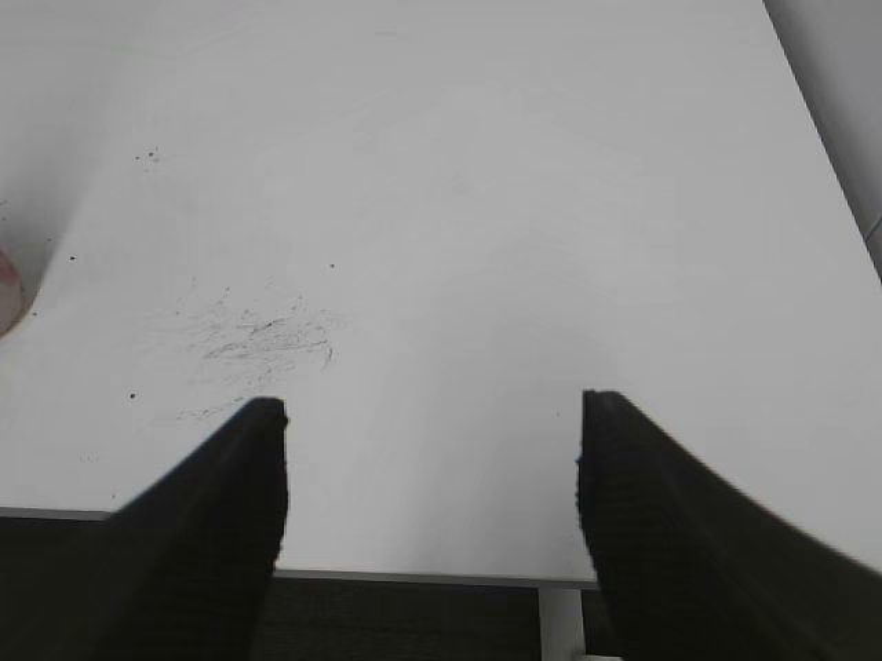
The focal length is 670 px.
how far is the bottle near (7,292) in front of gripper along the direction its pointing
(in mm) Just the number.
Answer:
274
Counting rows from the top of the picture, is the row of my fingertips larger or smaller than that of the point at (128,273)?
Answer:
larger
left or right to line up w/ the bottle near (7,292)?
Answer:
left
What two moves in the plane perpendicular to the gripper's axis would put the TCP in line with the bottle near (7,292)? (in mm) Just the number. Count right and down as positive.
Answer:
(-247, 85)
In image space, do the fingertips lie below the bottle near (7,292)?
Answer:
yes
